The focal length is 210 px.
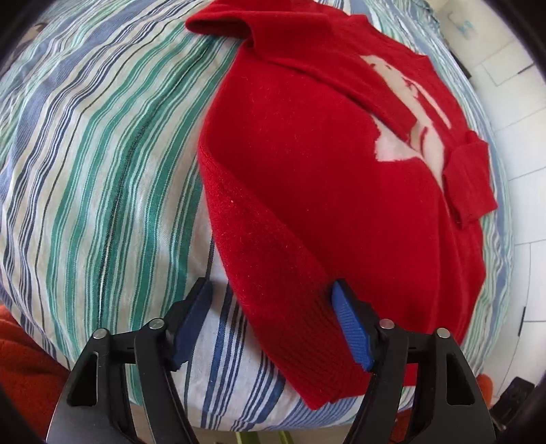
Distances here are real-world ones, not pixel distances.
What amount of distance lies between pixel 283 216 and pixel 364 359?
81 millimetres

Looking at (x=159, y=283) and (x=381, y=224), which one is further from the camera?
(x=381, y=224)

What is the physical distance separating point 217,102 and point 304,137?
6.1cm

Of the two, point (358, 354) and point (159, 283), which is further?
point (159, 283)

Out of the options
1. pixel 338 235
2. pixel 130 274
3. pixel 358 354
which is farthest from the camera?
pixel 338 235

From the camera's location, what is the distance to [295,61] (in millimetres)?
137

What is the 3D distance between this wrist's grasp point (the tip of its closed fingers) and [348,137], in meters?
0.114

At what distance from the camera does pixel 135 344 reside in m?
0.052

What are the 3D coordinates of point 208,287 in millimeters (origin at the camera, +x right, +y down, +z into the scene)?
(-31, 30, 100)

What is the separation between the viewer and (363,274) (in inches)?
4.62

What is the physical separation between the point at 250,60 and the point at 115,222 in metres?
0.155

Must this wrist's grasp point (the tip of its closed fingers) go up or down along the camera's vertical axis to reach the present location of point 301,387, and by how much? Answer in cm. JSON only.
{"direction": "down", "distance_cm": 6.0}

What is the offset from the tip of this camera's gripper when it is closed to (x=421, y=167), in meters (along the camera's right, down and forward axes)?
(0.131, -0.086, 0.012)

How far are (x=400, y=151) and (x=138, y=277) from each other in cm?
21.1

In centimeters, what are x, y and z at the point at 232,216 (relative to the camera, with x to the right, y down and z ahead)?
(-1.9, -0.5, 10.4)

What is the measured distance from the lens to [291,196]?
116 mm

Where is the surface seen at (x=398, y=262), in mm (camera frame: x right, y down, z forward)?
(86, 24, 122)

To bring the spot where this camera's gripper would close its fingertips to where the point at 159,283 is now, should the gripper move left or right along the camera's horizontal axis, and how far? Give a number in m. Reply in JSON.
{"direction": "left", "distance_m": 0.059}

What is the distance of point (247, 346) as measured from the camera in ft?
0.345

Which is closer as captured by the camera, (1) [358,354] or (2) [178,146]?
(1) [358,354]

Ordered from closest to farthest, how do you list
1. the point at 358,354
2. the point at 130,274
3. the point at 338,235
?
the point at 358,354 < the point at 130,274 < the point at 338,235

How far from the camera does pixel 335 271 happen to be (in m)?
0.115

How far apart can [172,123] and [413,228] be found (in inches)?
7.11

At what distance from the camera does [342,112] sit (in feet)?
0.452

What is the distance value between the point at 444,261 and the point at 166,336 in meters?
0.195

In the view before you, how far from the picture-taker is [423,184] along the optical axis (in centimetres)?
13.8

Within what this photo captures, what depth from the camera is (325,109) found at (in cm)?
13.5
